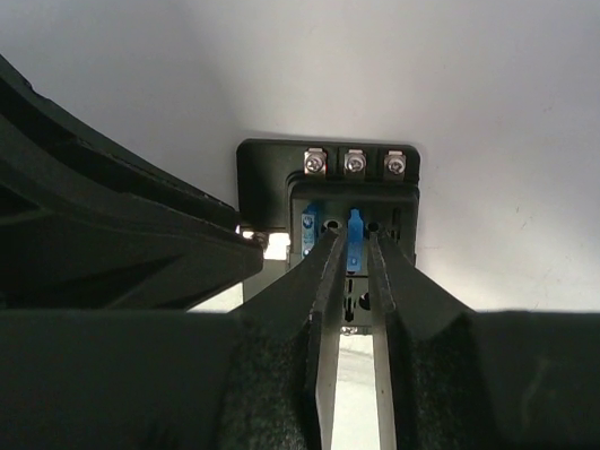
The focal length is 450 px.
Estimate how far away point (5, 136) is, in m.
0.082
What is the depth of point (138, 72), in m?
0.164
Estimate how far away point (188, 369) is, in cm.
3.1
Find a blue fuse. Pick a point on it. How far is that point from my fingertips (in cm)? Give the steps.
Where the fingertips would meet: at (347, 238), depth ≈ 14.9 cm
Blue fuse: at (355, 227), depth ≈ 15.9 cm
Forward = object depth − fingertip depth = 15.9 − 14.9 = 1.0 cm
Right of the fingertips ≈ 0.2 cm
Down from the fingertips ≈ -0.3 cm
Straight-line distance = √(forward² + right² + down²) = √(1.0² + 0.2² + (-0.3)²) = 1.1 cm
